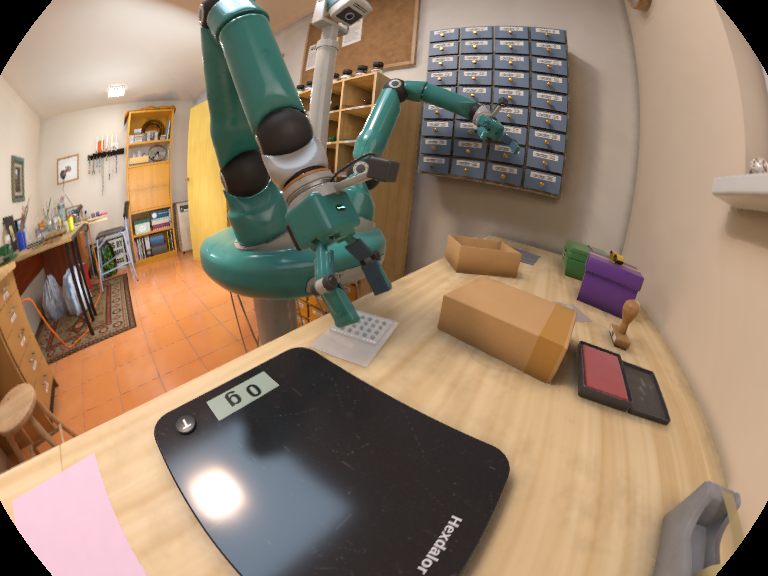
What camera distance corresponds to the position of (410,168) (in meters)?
1.128

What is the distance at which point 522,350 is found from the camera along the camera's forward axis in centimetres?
25.6

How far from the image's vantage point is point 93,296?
1.682 metres

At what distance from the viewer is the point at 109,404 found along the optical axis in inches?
31.19

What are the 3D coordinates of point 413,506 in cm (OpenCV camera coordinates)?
(1.7, 12.5, 11.5)

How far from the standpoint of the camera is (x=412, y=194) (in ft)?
3.977

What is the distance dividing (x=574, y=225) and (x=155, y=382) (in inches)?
88.18

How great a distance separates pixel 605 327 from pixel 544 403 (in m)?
0.291

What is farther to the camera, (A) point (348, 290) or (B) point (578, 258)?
(A) point (348, 290)

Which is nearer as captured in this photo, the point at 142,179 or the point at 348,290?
the point at 348,290

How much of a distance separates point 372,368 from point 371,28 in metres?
1.710

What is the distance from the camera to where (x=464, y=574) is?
8.1 centimetres

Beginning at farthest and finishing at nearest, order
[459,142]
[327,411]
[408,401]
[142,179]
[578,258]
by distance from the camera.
[142,179]
[459,142]
[578,258]
[408,401]
[327,411]

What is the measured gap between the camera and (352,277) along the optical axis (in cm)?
61.2

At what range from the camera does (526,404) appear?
0.214 metres

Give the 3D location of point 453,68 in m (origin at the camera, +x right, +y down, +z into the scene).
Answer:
(0.269, -0.851, 0.753)

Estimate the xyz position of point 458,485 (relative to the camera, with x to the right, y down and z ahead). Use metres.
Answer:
(0.046, 0.123, 0.128)

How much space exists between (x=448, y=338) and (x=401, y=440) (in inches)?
6.91

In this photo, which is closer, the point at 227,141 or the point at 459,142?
the point at 227,141

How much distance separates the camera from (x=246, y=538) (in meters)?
0.081

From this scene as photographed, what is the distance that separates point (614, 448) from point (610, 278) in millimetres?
395

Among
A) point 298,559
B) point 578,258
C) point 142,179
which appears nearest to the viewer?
point 298,559

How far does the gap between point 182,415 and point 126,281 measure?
3.559 m
